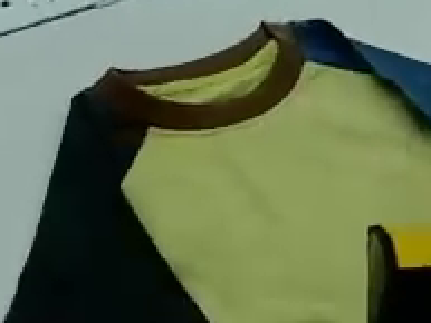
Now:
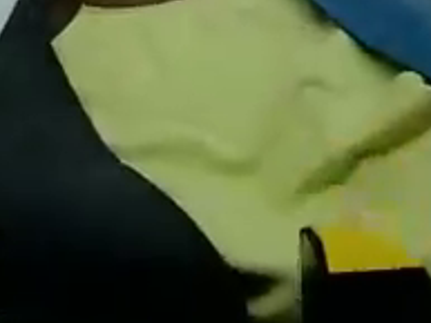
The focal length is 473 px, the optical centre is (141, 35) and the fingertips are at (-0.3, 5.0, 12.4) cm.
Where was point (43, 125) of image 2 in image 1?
[138, 318]
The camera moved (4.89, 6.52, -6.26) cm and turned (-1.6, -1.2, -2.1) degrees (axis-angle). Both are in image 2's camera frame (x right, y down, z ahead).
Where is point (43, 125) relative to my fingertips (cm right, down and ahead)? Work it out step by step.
Match in image 1: (138, 318)
Lens distortion: too large to triangulate
Depth ≈ 22.3 cm
Right of the camera ≈ -4.8 cm
Down from the camera ≈ 4.4 cm
From the fingertips = (right, down, depth) - fingertips = (-4.8, 4.4, 22.3) - (-0.3, 5.0, 12.4) = (-4.5, -0.6, 9.9) cm
Is that point where the fingertips would close? no
